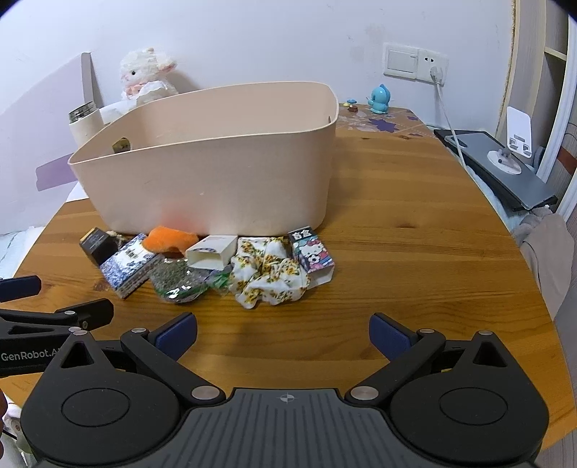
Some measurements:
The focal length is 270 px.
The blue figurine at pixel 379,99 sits 514 millimeters from the camera.
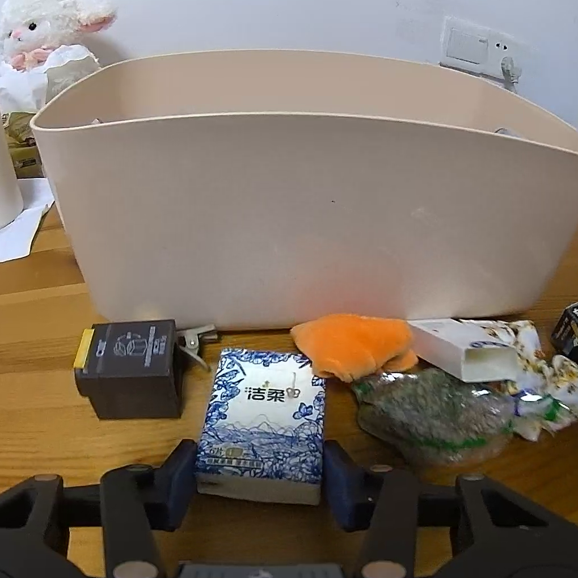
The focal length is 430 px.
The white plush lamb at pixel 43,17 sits 329 millimeters from the camera.
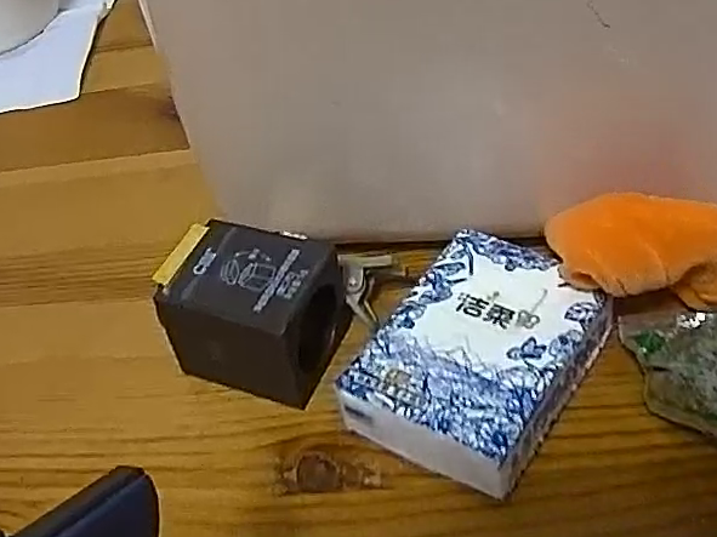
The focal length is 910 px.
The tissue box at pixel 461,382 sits 213 millimeters from the camera.
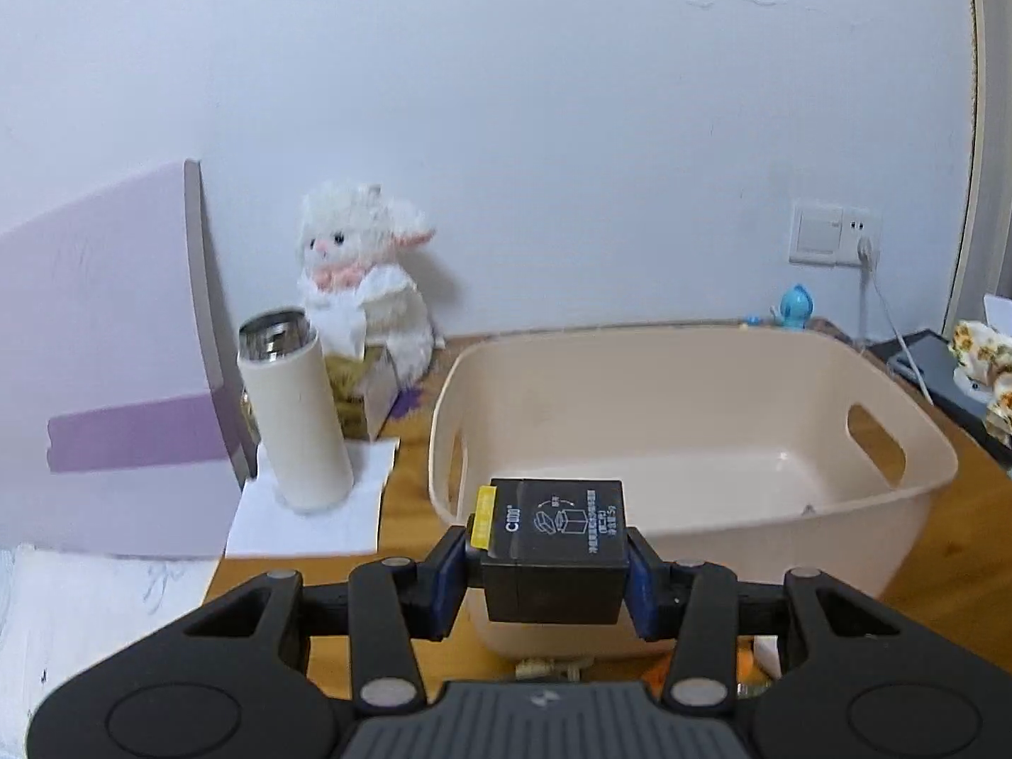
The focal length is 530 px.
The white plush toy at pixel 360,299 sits 500 millimeters from the camera.
